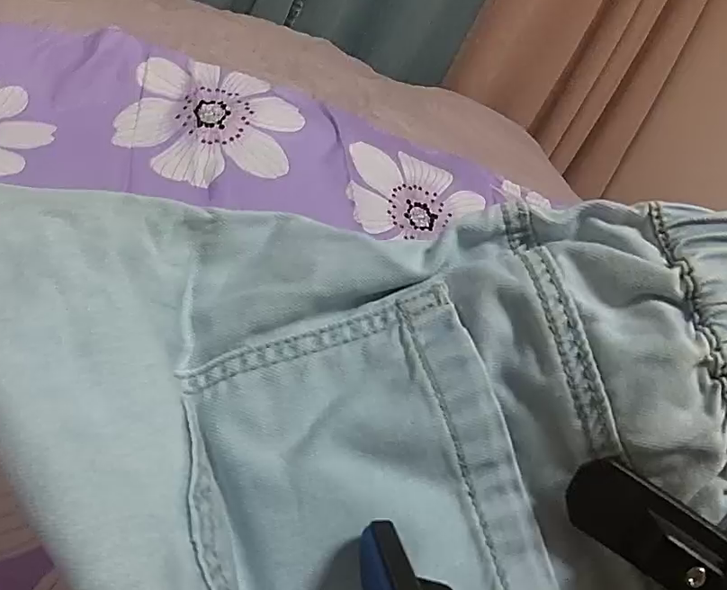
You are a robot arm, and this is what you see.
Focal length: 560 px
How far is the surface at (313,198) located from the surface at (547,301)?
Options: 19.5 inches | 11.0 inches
19.5 inches
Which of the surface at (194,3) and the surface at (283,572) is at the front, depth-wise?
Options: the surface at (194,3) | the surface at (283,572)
the surface at (283,572)
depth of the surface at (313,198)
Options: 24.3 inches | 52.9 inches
24.3 inches
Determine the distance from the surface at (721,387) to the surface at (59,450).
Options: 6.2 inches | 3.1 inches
6.2 inches
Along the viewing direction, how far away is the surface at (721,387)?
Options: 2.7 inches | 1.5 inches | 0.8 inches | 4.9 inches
4.9 inches
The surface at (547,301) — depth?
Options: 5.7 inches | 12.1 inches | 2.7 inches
5.7 inches
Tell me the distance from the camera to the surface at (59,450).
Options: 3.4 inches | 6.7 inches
3.4 inches
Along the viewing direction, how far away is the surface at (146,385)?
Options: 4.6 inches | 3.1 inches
4.6 inches
